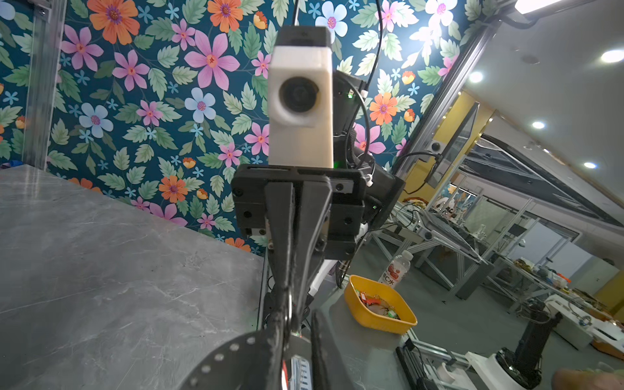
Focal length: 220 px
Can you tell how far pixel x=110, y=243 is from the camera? 51.3 centimetres
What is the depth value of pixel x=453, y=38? 62.3 centimetres
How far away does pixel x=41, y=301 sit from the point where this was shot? 36.1 centimetres
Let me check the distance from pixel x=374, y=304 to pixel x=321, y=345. 82.4 centimetres
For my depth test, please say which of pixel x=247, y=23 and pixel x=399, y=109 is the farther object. Pixel x=399, y=109
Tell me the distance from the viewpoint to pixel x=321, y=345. 7.0 centimetres
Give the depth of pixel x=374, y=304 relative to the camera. 78.4 centimetres
